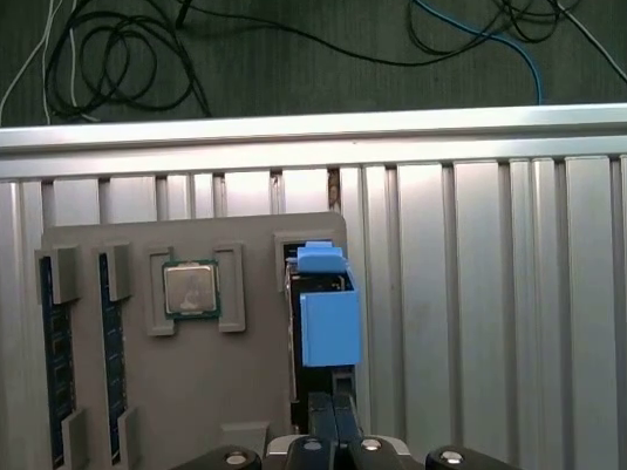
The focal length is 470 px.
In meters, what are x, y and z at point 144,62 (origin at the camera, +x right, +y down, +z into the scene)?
(-0.424, -0.433, 1.150)

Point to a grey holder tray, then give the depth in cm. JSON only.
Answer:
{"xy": [236, 381], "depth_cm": 31.6}

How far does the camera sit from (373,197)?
32.5cm

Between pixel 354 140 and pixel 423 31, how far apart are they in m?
0.98

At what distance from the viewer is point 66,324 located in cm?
30.6

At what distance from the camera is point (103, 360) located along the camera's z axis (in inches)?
11.23

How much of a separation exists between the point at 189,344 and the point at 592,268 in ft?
0.94

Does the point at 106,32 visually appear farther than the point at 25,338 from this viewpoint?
Yes

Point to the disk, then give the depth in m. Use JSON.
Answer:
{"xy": [328, 322], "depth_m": 0.163}

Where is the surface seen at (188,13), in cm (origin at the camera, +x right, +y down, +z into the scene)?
(-31.4, -55.5, 114.7)

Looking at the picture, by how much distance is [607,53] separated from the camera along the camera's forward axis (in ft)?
3.84

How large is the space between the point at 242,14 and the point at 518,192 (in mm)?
1025

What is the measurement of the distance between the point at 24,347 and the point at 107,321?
8.2 centimetres

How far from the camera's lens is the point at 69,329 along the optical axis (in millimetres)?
309

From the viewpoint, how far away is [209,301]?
0.30 metres

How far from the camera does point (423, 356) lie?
32.7 centimetres

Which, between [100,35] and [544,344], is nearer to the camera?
[544,344]

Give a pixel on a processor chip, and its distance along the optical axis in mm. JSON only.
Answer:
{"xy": [189, 291], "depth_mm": 301}

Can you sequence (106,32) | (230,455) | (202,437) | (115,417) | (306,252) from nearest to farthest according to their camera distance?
(230,455) < (306,252) < (115,417) < (202,437) < (106,32)

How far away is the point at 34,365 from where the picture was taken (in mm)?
319
